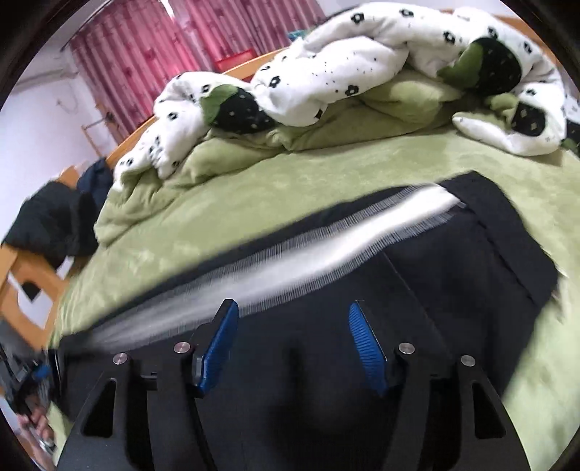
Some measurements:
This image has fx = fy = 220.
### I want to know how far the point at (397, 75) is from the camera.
It's 0.285 m away.

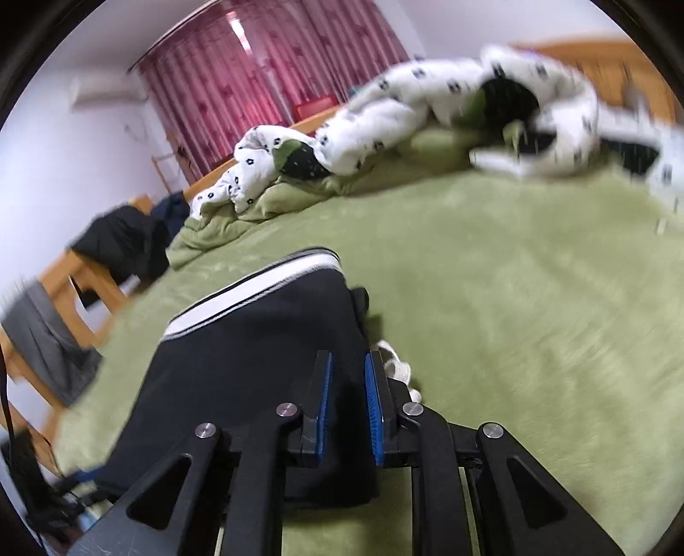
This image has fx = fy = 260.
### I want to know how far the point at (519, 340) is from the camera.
It's 0.179 m away.

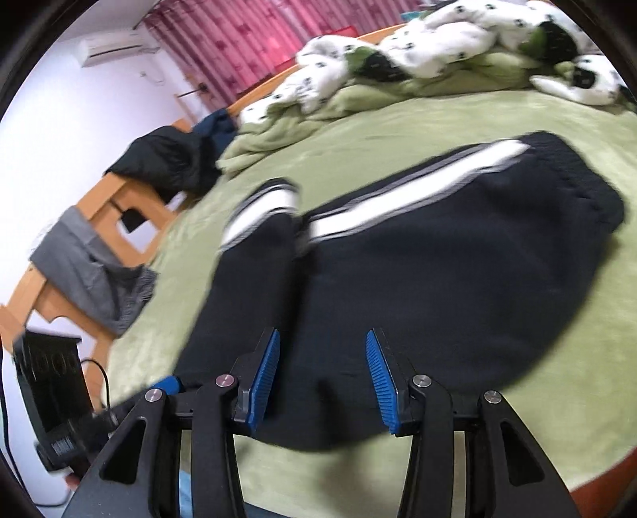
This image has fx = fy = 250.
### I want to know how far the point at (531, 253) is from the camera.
It's 0.147 m away.

